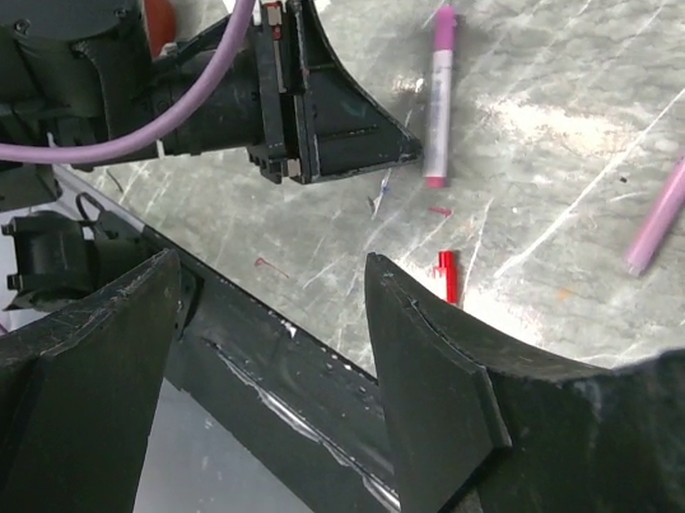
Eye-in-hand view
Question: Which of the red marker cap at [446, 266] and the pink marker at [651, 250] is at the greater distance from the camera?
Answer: The red marker cap.

